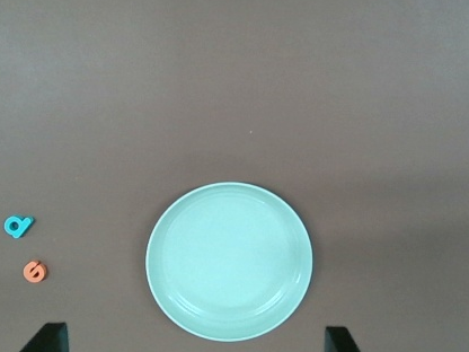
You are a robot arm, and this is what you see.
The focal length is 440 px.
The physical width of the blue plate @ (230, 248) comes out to 19.8cm.
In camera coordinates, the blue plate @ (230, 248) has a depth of 53.7cm.
